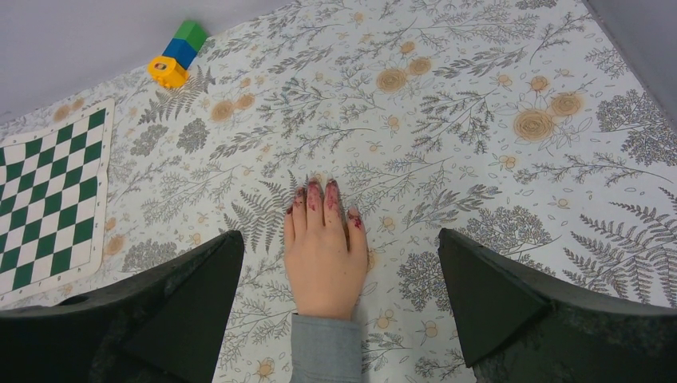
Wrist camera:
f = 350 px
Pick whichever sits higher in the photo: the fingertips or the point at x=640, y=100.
The point at x=640, y=100
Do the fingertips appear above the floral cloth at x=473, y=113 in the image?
No
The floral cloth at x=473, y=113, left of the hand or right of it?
Right
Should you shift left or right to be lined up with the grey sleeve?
Left
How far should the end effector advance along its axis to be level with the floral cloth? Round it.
10 in
